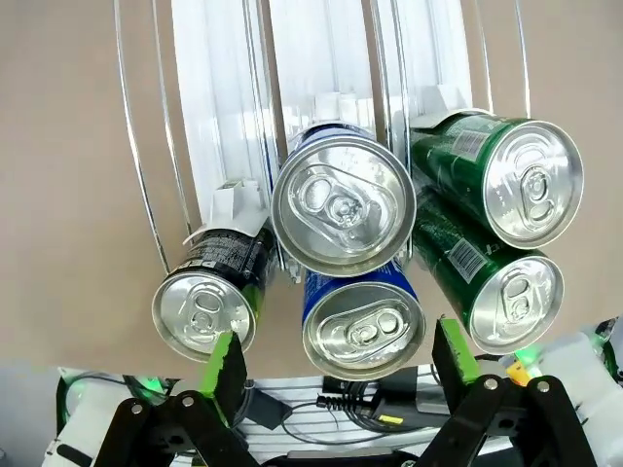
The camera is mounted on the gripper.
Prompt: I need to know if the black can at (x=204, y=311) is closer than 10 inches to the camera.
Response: yes

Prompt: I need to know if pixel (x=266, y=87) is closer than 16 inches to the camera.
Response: yes

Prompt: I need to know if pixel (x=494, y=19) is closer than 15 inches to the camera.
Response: yes

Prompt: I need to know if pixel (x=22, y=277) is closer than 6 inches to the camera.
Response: no

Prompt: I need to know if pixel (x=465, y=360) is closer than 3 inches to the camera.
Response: no

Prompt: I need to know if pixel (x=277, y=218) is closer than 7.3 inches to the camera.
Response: yes

